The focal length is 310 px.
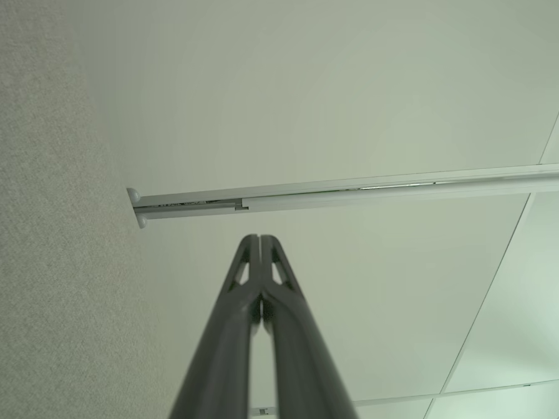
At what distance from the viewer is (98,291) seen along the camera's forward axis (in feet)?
0.90

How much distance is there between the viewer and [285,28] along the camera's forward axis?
23.85 inches

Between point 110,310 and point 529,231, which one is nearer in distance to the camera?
point 110,310

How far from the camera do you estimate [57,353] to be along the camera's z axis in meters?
0.20

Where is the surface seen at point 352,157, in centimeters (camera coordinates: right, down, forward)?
(17.4, -12.4, 74.9)

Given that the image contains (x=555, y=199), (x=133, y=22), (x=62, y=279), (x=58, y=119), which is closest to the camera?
(x=62, y=279)

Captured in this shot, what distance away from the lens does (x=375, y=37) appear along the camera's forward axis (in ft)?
2.07

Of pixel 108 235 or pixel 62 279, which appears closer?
pixel 62 279

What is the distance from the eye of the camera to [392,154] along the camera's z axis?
2.481 feet

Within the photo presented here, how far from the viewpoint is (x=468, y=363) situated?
1.21 metres

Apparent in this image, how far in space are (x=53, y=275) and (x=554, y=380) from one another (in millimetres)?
1967

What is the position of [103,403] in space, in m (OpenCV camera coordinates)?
(-0.156, 0.173, 0.252)

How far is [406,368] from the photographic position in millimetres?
1187

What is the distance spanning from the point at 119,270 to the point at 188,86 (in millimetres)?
451

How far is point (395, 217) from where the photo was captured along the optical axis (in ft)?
2.76

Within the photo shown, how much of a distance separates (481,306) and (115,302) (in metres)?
1.17

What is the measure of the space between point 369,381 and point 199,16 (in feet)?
4.39

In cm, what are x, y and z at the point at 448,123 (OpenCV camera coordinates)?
(39.5, -20.1, 73.4)

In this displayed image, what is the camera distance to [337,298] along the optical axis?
38.10 inches

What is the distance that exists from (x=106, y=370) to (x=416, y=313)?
39.75 inches

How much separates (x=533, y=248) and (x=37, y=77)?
4.054ft

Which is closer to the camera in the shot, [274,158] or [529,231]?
[274,158]

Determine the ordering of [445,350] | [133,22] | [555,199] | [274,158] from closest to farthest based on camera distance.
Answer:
1. [133,22]
2. [274,158]
3. [555,199]
4. [445,350]
